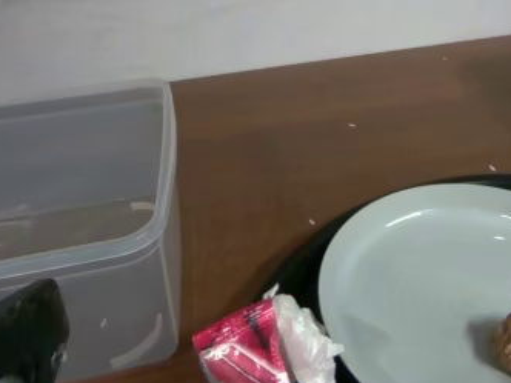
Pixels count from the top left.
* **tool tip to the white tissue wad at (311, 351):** 156 mm.
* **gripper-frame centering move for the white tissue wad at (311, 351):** 1 mm to the right; 126 mm down.
